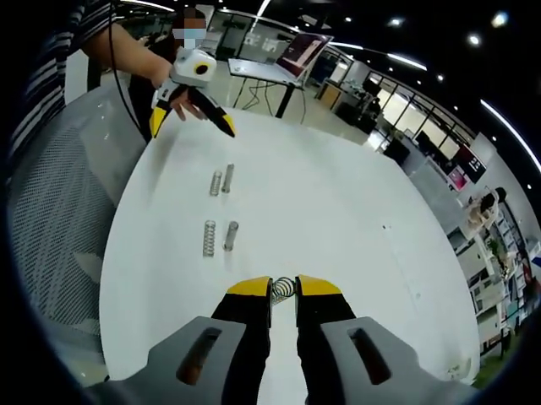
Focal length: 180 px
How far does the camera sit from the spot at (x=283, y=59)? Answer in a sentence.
The distance between the lens and the spot at (x=283, y=59) is 666 millimeters.
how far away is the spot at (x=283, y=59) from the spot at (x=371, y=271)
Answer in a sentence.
The spot at (x=283, y=59) lies at a distance from the spot at (x=371, y=271) of about 912 millimeters.
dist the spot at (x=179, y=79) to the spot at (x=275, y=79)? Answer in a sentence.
Measured in 3D, the distance from the spot at (x=179, y=79) to the spot at (x=275, y=79) is 418 millimeters.
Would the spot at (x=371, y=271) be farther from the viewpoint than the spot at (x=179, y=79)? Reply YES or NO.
YES
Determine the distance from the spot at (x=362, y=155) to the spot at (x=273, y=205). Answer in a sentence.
A string stretched from the spot at (x=362, y=155) to the spot at (x=273, y=205) would measure 597 millimeters.
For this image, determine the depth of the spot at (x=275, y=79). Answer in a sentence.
Measured from the camera, the spot at (x=275, y=79) is 535 millimeters away.
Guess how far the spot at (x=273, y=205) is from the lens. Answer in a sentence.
From the viewpoint of this photo, the spot at (x=273, y=205) is 332 millimeters away.
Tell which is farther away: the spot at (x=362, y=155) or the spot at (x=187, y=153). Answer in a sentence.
Ranking the spot at (x=362, y=155) and the spot at (x=187, y=153) by depth, the farther comes out as the spot at (x=362, y=155).
